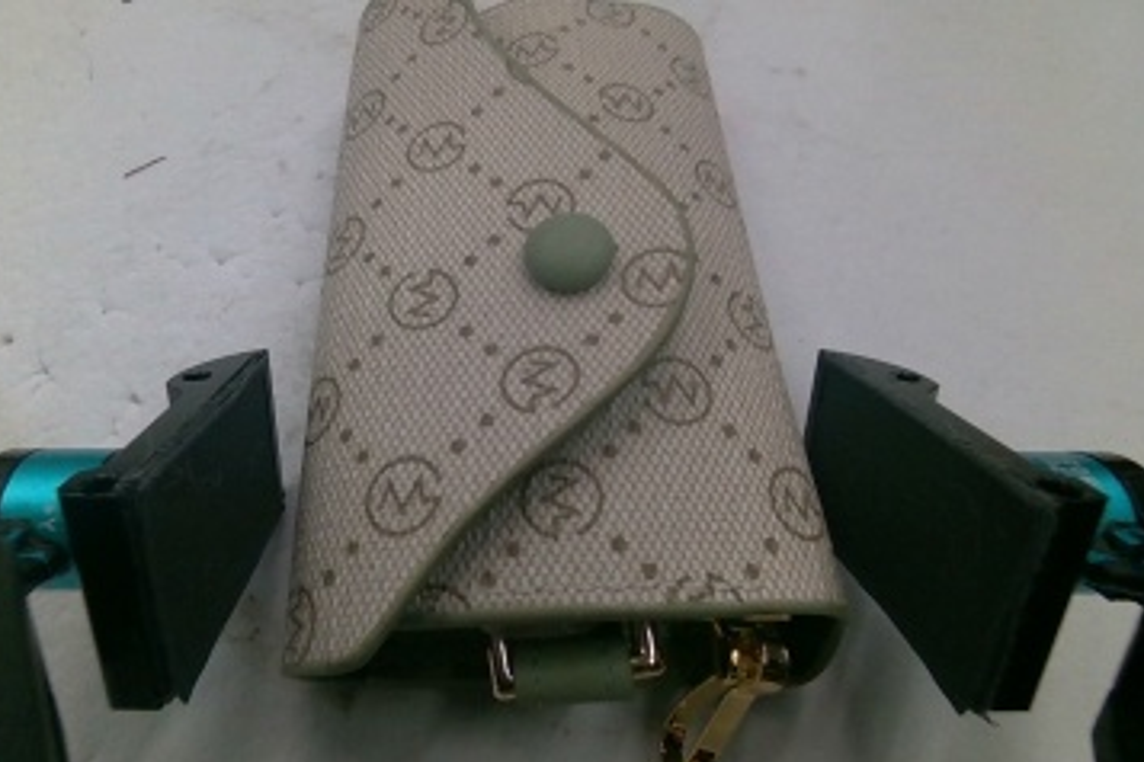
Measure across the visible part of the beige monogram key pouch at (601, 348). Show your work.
True size ≈ 5.7 cm
Opposite edges: (318, 348), (770, 348)
Size in the image = 770 − 318 = 452 px
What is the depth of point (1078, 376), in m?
0.113
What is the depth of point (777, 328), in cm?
11.7
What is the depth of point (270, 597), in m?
0.091
